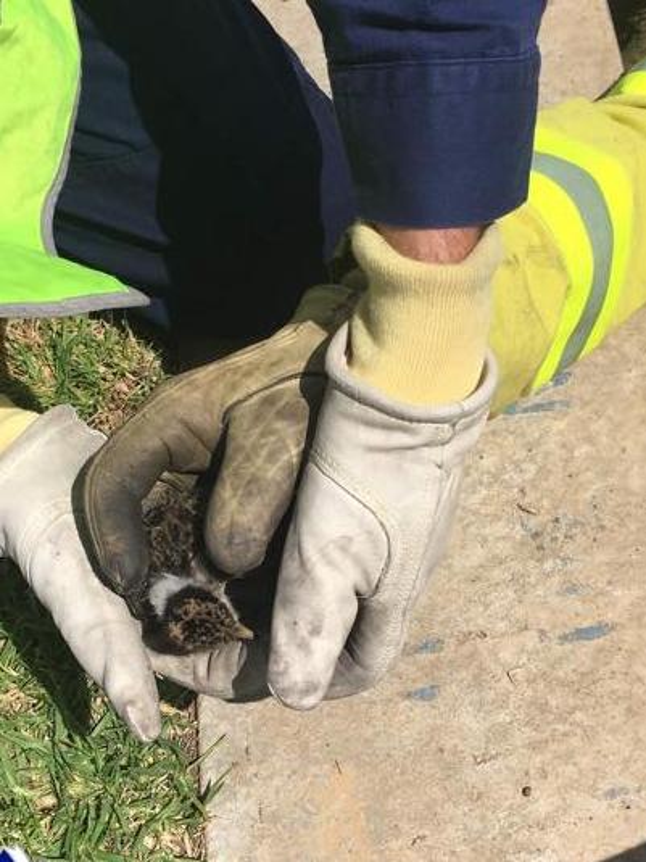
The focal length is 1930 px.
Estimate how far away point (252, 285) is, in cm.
145.5
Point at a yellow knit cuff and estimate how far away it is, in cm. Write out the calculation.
Location: (422, 319)
Opposite edges: (414, 403), (427, 263)
Span in the image = sqrt((427 - 414)**2 + (403 - 263)**2) = 141 px
Real span ~ 7.7 cm
Depth = focal length * real span / span in the image = 1930 * 7.7 / 141 = 105.4 cm
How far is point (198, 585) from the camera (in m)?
1.178
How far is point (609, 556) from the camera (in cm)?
138.9
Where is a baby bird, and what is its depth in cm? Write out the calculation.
Location: (184, 579)
Opposite edges: (165, 482), (198, 651)
Span in the image = sqrt((198 - 165)**2 + (651 - 482)**2) = 172 px
Real span ~ 10.6 cm
Depth = focal length * real span / span in the image = 1930 * 10.6 / 172 = 118.9 cm
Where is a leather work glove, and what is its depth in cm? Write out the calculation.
Location: (380, 472)
Opposite edges: (313, 704), (487, 231)
Span in the image = sqrt((487 - 313)**2 + (704 - 231)**2) = 504 px
Real span ~ 28.5 cm
Depth = focal length * real span / span in the image = 1930 * 28.5 / 504 = 109.1 cm
